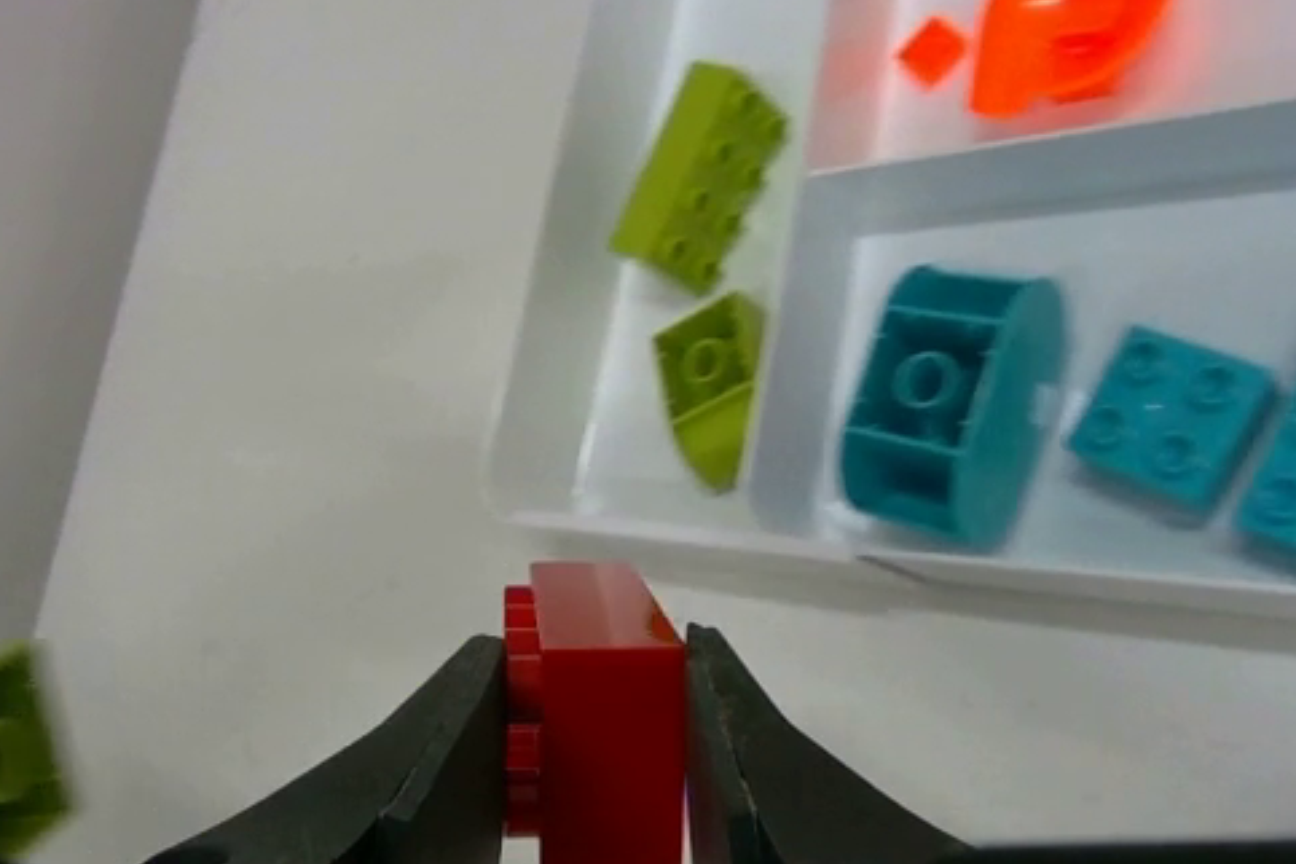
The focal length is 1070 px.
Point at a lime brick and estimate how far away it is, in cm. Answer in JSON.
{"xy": [723, 132], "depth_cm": 31.8}
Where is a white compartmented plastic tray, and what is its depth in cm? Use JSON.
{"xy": [1200, 202], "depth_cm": 24.9}
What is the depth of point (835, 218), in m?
0.293
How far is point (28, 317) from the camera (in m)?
0.675
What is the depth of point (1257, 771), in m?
0.220
